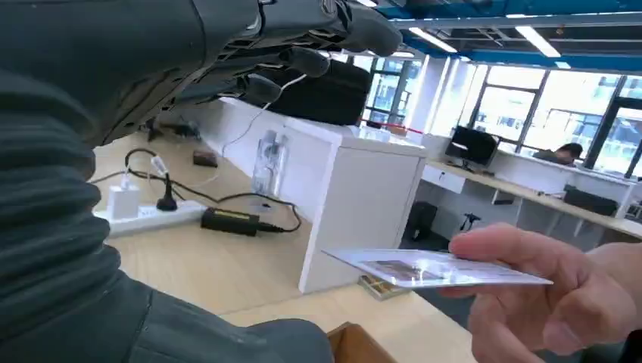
Q: Is point (388, 243) out past 89 cm from the camera? Return a boolean.
A: false
Q: Check: point (306, 101) nearer than 120 cm to camera? Return a boolean.
A: true
Q: How far apart are point (306, 101) and point (388, 243) in real space, point to point? Report lengths in centimeters.
A: 33.2
